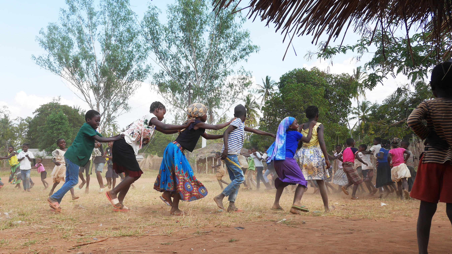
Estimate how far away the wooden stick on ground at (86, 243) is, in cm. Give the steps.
Opposite edges: (69, 248), (107, 238)
Physical size ~ 38.6 cm
Apparent size = sqrt((107 - 69)**2 + (248 - 238)**2) = 39 px
Focal length ~ 310 px
Distance from the camera = focal length * physical size / apparent size = 310 * 38.6 / 39 = 306.8 cm
